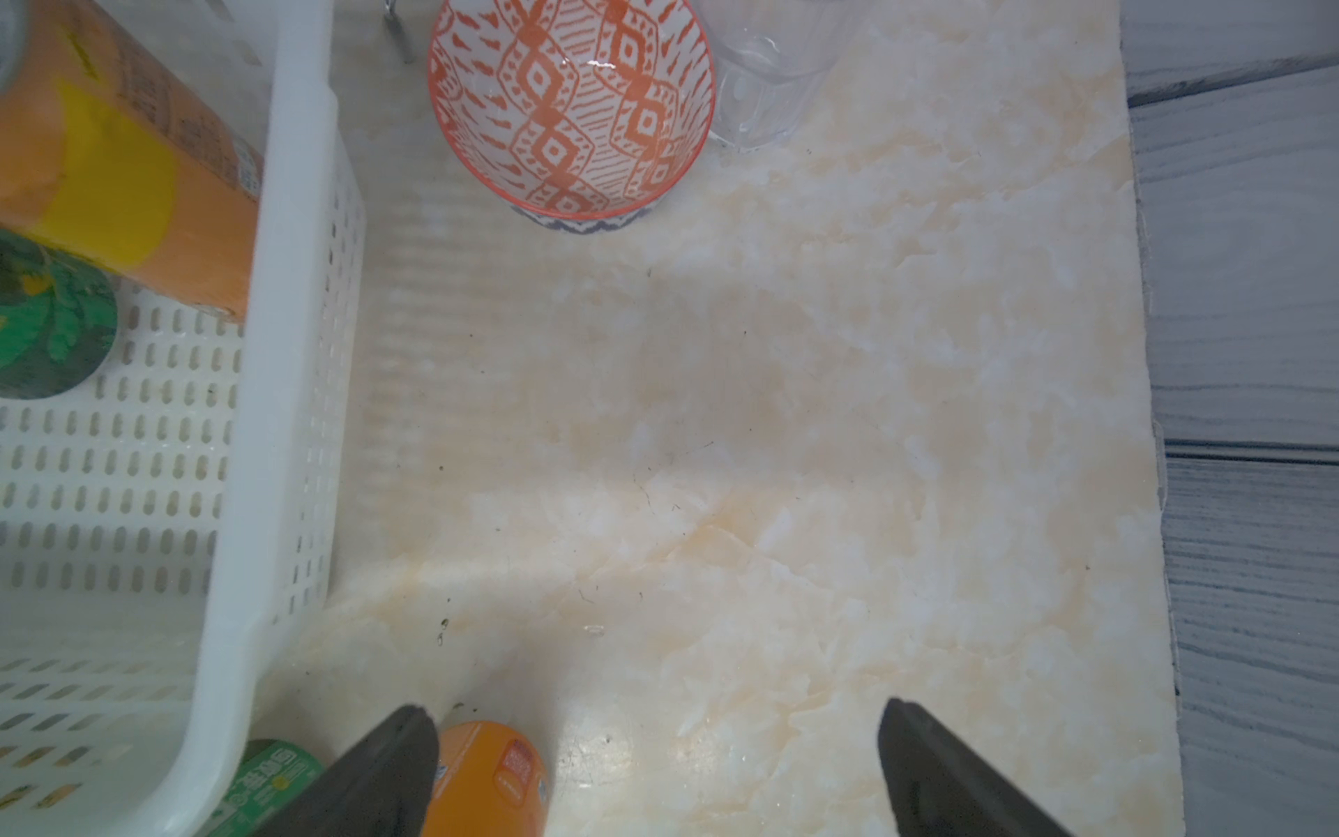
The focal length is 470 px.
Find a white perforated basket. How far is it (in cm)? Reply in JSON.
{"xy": [169, 475], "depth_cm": 21.1}
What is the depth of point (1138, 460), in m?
0.261
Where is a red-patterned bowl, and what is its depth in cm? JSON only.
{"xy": [574, 88], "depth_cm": 23.2}
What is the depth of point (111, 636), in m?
0.197
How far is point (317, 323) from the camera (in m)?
0.129
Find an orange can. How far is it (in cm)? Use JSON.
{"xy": [490, 786], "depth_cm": 17.7}
